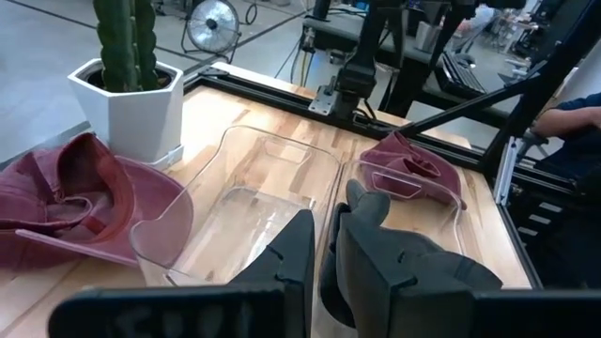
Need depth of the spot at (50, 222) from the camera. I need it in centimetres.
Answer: Somewhere near 37.5 cm.
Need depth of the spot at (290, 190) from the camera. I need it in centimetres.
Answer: Somewhere near 53.8 cm.
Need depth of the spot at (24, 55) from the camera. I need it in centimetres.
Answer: Somewhere near 249.1 cm.
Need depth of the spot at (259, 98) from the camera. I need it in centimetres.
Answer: Somewhere near 77.4 cm.
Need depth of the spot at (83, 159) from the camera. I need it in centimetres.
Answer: Somewhere near 41.8 cm.
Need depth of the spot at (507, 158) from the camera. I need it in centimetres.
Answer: Somewhere near 68.0 cm.
